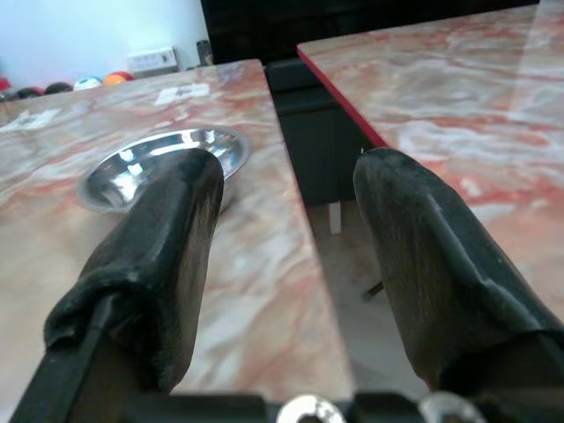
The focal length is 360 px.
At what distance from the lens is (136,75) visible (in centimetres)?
120.8

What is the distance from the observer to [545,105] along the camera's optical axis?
372mm

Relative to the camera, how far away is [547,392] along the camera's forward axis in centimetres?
5.4

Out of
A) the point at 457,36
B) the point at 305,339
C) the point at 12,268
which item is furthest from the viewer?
the point at 457,36

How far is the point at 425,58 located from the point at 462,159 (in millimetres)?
356

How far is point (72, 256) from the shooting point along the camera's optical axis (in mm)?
287

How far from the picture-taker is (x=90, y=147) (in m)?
0.495

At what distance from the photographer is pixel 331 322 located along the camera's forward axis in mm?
202

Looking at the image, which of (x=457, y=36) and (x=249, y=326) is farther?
(x=457, y=36)

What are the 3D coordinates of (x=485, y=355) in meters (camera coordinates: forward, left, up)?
(0.064, -0.038, -0.027)

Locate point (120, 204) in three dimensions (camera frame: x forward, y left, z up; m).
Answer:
(0.301, 0.133, 0.002)

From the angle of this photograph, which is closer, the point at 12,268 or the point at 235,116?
the point at 12,268

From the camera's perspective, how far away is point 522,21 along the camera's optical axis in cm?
71.7

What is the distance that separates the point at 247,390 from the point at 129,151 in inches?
9.72

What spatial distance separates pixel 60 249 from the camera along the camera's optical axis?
298 millimetres

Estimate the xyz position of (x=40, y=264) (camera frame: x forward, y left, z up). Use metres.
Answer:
(0.285, 0.190, -0.047)

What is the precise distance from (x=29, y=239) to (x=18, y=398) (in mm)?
173

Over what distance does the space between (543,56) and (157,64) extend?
107.2cm

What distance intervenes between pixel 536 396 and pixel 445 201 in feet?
0.111

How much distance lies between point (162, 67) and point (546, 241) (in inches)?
48.14

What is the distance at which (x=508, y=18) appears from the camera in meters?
0.765

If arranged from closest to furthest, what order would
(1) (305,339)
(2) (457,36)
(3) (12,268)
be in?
(1) (305,339), (3) (12,268), (2) (457,36)

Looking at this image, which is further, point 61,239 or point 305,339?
point 61,239
